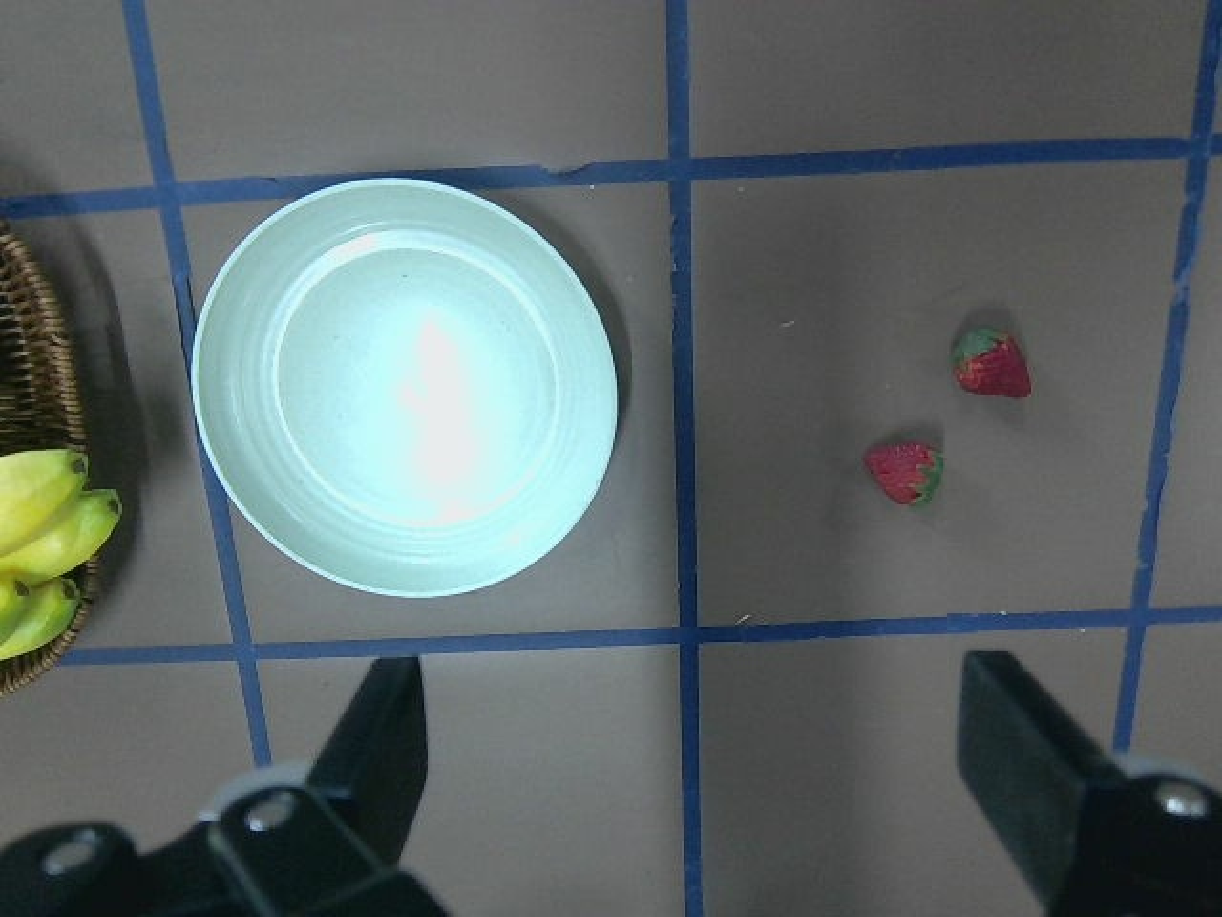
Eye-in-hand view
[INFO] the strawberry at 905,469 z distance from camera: 42.8 cm
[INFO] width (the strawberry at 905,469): 3.1 cm
